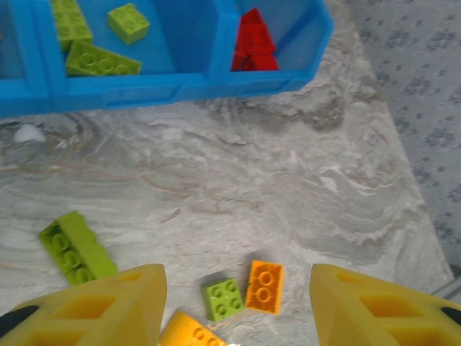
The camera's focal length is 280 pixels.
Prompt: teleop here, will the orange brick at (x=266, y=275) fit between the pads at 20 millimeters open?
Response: No.

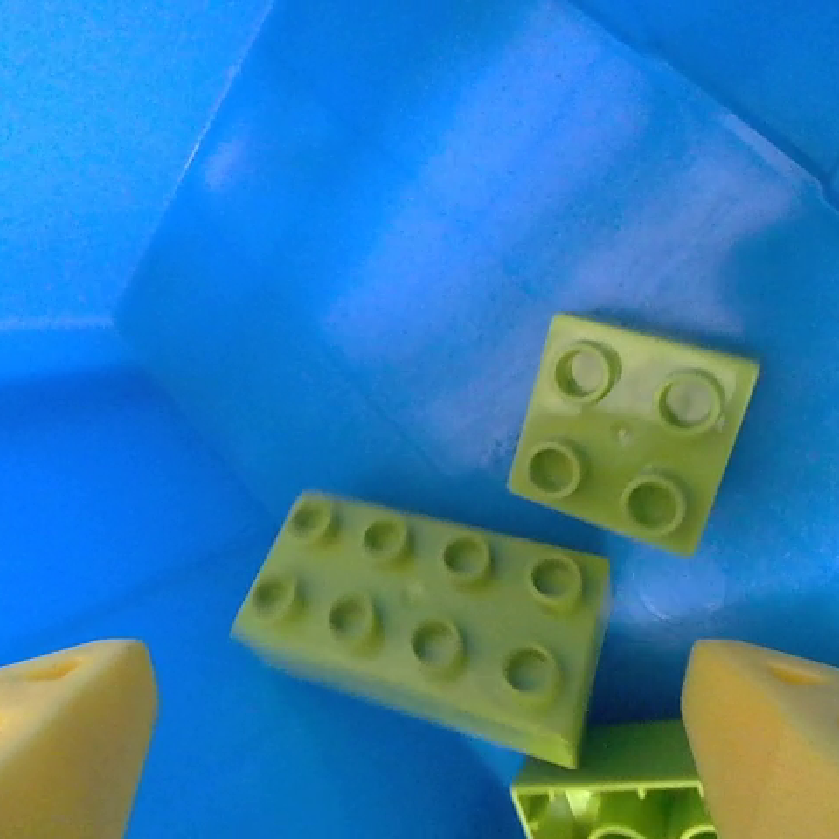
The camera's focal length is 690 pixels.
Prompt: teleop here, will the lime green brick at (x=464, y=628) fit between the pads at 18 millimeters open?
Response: No.

